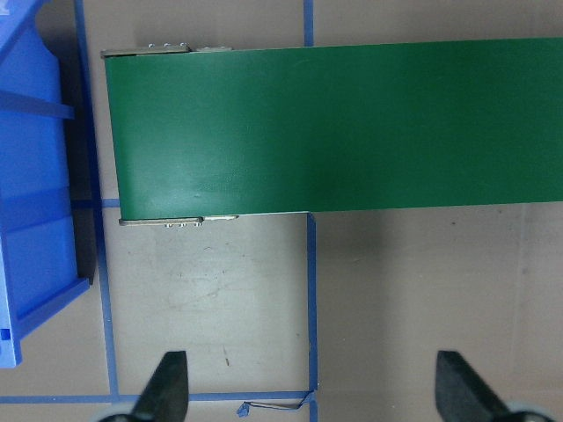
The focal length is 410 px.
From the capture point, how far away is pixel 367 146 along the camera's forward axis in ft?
1.25

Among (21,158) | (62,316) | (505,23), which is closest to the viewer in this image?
(21,158)

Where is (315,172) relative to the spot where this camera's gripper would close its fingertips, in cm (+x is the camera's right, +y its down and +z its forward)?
(1.7, -9.5, 22.4)

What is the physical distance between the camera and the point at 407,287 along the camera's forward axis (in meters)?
0.47

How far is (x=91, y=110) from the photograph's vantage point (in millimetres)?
443

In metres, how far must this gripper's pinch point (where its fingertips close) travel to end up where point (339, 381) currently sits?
0.36

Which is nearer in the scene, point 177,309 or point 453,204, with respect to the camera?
point 453,204

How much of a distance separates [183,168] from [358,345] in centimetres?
28.9

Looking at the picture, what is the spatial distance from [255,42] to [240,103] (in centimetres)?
9.8

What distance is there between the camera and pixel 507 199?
0.39 m

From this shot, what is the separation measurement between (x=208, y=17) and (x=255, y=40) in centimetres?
5.5

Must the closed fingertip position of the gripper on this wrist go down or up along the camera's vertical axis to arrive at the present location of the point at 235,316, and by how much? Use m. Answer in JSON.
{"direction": "down", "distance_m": 0.065}

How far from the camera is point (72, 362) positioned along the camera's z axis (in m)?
0.49

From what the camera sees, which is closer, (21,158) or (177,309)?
(21,158)

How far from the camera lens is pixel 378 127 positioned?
37.9 cm

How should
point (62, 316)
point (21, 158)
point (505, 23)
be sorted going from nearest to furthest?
point (21, 158), point (505, 23), point (62, 316)

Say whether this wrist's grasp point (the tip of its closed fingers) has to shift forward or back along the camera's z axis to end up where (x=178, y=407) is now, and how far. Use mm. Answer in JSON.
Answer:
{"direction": "back", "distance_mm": 28}

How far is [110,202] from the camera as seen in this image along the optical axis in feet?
1.50

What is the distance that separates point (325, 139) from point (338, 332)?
235 millimetres

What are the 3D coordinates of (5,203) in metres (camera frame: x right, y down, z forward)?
(-0.233, -0.008, 0.340)

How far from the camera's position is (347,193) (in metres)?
0.39

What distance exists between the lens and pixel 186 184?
1.266 feet

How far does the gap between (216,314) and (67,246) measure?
0.18m

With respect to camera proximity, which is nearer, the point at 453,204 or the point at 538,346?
the point at 453,204

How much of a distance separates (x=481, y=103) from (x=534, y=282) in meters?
0.23

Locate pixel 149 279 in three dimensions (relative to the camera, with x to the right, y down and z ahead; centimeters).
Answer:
(-15.5, 7.7, 47.2)

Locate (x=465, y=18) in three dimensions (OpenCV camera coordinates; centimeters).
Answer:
(19.2, -20.4, 42.9)
